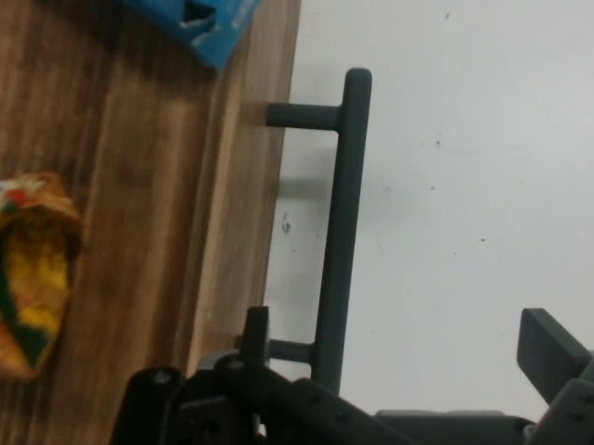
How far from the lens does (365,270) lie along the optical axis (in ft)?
1.154

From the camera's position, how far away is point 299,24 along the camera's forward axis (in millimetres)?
388

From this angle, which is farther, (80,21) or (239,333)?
(239,333)

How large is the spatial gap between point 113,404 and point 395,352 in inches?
6.93

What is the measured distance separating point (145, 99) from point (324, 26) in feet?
0.605

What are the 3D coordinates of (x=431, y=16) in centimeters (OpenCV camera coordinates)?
(8.8, -13.6, 37.4)

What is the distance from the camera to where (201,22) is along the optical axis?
0.673ft

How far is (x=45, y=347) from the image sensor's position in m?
0.166

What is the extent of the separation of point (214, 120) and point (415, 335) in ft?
0.607

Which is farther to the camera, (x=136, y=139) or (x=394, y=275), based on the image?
(x=394, y=275)

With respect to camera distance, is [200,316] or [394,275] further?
[394,275]

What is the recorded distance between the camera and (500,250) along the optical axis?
1.118ft

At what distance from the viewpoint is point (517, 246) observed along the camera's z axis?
13.37 inches

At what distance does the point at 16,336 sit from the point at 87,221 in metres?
0.076

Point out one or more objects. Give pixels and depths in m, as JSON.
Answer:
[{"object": "blue packet", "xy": [200, 22], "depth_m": 0.205}, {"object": "table", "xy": [464, 185], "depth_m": 0.351}]

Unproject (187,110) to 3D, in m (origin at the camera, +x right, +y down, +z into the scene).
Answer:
(-0.047, -0.047, 0.238)

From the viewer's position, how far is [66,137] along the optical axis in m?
0.246

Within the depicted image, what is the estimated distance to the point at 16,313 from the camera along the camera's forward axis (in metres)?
0.180
